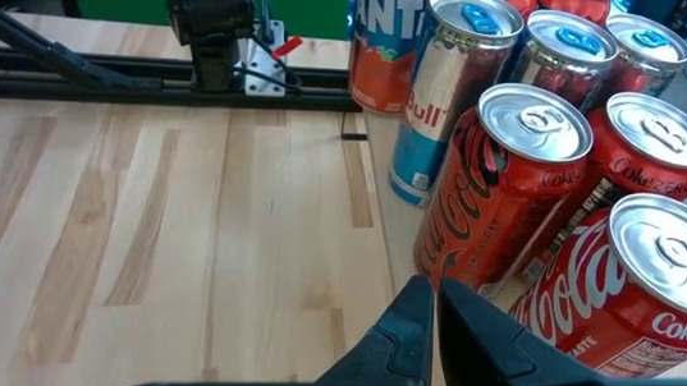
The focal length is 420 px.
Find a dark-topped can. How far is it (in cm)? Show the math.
Location: (568, 50)
Endpoints: (522, 39), (607, 75)
Span in pixels = sqrt((607 - 522)^2 + (75 - 39)^2) = 92 px
Real span: about 4.9 cm
Depth = focal length * real span / span in pixels = 420 * 4.9 / 92 = 22.4 cm
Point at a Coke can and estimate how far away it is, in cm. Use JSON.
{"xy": [637, 298], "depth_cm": 14.3}
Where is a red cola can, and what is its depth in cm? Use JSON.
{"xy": [649, 157], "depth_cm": 18.8}
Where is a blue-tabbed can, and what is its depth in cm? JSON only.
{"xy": [472, 30], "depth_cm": 20.8}
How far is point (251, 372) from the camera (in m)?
0.352
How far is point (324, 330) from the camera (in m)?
0.386
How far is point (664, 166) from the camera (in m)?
0.189
